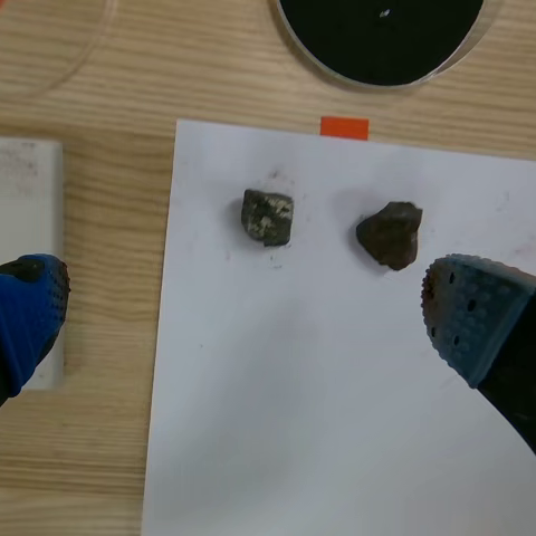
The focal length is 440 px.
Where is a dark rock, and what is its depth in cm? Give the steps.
Pixel: (390, 233)
Opposite edges: (382, 265), (391, 201)
Size in pixels = √((391 - 382)² + (265 - 201)²) = 65 px
Physical size ≈ 2.7 cm
Depth = focal length · physical size / size in pixels = 440 · 2.7 / 65 = 18.3 cm
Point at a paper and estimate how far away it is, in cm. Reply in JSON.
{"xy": [317, 424], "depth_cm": 20.4}
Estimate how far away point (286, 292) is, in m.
0.191
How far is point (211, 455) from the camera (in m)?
0.205
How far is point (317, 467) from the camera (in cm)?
20.9
